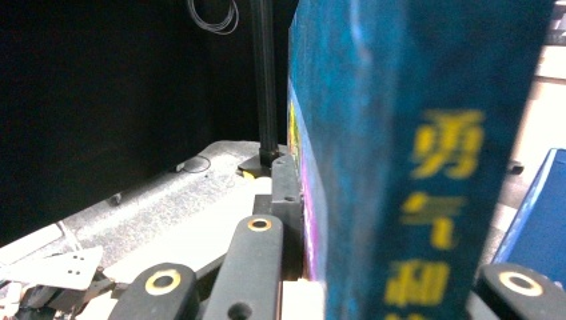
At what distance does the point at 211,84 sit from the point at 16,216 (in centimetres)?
104.2

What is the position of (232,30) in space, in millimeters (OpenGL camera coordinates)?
(-245, 649, -1441)

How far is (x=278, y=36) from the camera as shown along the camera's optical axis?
56.09 inches

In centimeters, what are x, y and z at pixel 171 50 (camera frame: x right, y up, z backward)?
(-52.3, 52.1, -136.5)

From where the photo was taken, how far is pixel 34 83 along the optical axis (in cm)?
104.4

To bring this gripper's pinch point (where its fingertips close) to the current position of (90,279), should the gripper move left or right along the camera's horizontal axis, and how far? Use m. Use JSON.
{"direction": "left", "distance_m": 0.208}

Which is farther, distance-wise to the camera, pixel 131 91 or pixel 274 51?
pixel 274 51

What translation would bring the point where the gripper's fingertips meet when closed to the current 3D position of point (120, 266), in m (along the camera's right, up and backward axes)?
(-0.285, -0.175, -0.381)

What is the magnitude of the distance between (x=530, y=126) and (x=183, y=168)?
70.73 inches

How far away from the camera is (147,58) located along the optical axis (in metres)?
1.302

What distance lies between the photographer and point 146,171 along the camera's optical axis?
154.8 cm

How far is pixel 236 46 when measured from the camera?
1.496 m

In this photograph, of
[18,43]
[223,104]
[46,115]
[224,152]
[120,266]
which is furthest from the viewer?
[224,152]

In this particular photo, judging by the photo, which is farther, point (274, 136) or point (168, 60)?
point (274, 136)

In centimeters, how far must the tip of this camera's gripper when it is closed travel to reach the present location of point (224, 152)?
197.0

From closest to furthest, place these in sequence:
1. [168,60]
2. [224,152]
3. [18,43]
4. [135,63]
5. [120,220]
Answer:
[18,43] < [135,63] < [168,60] < [120,220] < [224,152]

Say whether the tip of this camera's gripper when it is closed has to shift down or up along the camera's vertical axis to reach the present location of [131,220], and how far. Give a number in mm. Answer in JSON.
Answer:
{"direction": "down", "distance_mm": 307}

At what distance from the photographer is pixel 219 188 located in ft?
5.547

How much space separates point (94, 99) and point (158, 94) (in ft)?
0.926

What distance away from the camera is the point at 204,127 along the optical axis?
5.626 feet

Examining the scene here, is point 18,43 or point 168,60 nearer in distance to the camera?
point 18,43

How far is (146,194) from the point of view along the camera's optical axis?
167.4 cm

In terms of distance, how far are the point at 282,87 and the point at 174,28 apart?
0.590m

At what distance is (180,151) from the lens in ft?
5.467

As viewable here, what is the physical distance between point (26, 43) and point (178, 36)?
0.568m

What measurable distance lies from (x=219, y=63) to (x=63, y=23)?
27.09 inches

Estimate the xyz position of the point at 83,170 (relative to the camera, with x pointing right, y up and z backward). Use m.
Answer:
(-0.892, -0.045, -1.292)
